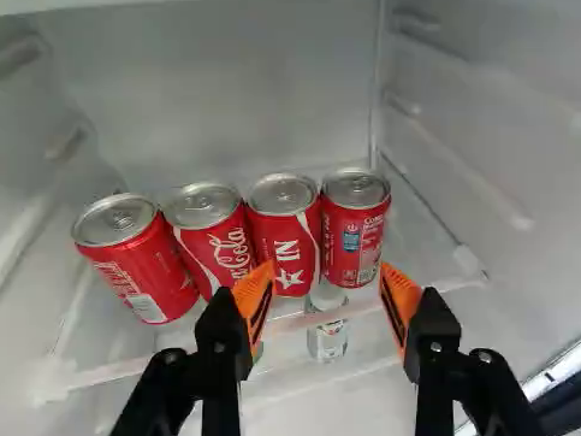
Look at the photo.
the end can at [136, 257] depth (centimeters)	20.8
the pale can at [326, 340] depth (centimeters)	34.0
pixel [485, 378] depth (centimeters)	9.9
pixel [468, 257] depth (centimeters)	27.7
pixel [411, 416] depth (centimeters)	48.4
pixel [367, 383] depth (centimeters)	53.0
